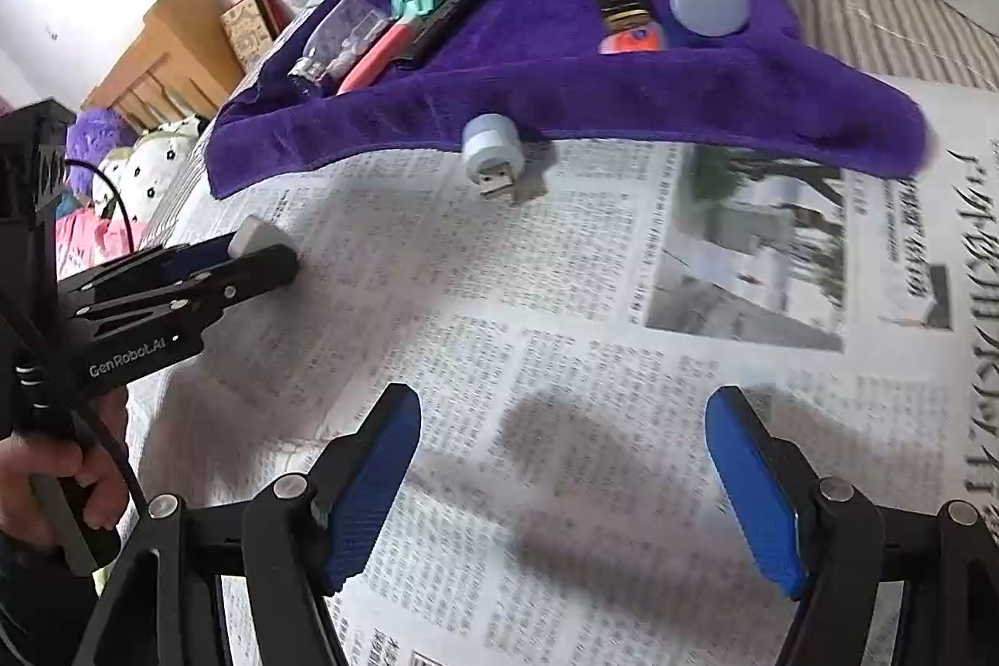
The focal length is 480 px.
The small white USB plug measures 2.4 cm across.
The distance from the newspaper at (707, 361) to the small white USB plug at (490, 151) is 10.7 cm.
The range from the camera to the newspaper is 13.0 cm.
